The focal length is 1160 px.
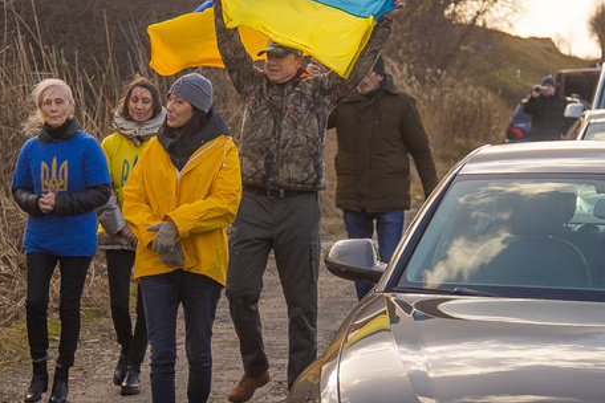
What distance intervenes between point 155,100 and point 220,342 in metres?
2.25

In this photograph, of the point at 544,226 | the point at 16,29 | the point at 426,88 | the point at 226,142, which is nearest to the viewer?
the point at 544,226

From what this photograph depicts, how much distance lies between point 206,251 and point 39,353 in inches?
77.4

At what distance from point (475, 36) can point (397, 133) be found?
110 ft

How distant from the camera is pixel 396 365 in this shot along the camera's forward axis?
3.53 metres

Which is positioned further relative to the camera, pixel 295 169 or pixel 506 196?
pixel 295 169

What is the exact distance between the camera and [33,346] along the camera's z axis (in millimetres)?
7071

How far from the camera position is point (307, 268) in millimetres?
6586

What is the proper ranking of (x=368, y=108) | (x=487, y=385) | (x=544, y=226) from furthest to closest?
(x=368, y=108), (x=544, y=226), (x=487, y=385)

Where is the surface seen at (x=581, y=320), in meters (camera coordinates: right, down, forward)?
(0.90, 0.38, 3.86)

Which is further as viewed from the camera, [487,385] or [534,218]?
[534,218]

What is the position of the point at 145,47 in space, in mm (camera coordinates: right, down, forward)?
(-2123, -2092, 15603)

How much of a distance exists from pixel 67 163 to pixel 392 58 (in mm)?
19369

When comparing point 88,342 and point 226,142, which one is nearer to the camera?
point 226,142

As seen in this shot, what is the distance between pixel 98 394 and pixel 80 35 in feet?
27.5

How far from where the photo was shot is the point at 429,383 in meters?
3.38

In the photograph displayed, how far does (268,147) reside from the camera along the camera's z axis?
652 cm

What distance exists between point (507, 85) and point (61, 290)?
167 feet

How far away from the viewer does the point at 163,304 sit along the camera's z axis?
565cm

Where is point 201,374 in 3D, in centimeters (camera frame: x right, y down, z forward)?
(-49, 84, 566)

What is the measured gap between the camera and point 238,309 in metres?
6.58

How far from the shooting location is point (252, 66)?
673cm

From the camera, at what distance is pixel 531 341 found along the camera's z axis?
3.63 m
